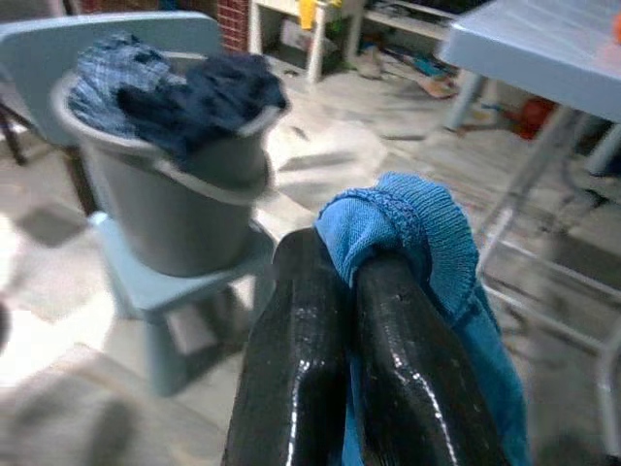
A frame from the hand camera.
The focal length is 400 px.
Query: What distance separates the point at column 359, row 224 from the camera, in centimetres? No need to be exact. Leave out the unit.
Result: 8
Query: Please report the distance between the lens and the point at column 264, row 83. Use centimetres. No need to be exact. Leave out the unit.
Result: 66
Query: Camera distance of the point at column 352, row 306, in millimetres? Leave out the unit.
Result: 74
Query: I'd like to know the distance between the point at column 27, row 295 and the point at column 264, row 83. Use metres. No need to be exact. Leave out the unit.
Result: 0.83
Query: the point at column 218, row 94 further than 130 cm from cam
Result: No
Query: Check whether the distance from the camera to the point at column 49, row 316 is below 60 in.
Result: Yes
